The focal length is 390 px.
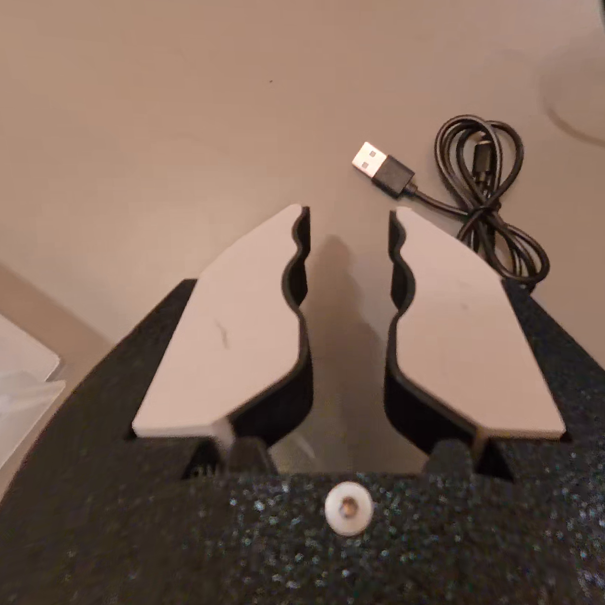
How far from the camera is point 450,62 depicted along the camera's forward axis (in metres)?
0.171

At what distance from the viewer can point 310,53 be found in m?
0.177

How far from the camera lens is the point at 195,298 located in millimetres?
92

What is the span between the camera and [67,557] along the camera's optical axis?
0.058m

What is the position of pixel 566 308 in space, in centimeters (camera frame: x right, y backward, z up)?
(12.5, -16.8, -0.2)

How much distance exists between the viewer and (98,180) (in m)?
0.186

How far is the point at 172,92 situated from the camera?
0.183m

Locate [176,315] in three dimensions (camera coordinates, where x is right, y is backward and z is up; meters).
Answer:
(-0.026, -0.089, -0.001)

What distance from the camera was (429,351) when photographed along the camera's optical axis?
0.245 ft

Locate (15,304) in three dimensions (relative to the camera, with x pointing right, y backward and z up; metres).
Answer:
(-0.122, -0.189, 0.003)

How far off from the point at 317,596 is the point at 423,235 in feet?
0.268

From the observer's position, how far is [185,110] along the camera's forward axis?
183 mm

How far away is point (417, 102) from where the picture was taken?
17.3cm
